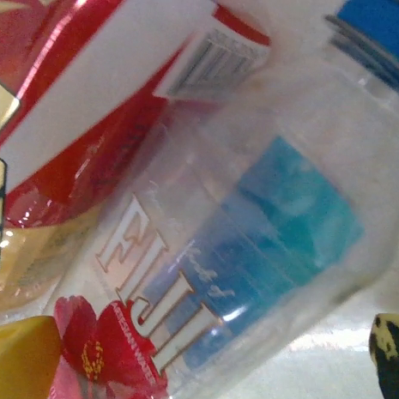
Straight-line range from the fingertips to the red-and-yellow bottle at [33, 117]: 69 millimetres.
